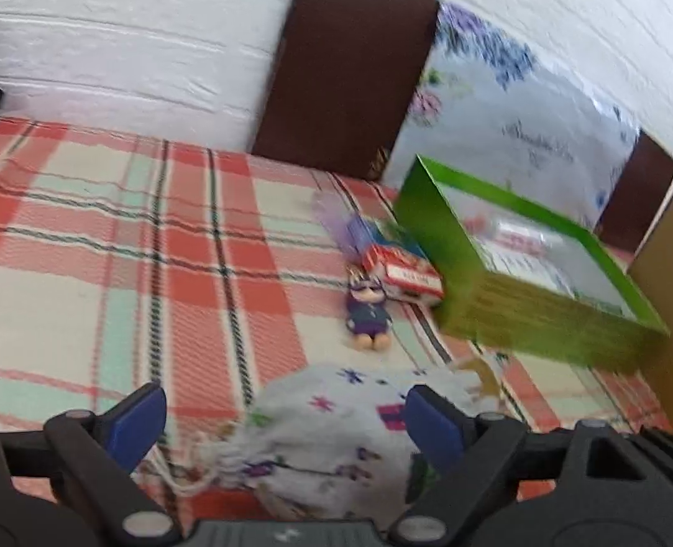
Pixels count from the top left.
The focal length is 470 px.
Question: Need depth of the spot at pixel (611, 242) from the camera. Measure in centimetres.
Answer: About 83.2 centimetres from the camera.

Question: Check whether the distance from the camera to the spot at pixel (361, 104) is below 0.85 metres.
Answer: Yes.

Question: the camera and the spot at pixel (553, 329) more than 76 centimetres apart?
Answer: No.

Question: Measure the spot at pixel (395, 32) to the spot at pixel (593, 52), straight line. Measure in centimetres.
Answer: I'd say 36.1 centimetres.

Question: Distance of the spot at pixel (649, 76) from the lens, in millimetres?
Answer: Approximately 646 millimetres.

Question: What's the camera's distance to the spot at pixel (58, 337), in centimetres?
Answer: Depth: 21.2 centimetres.

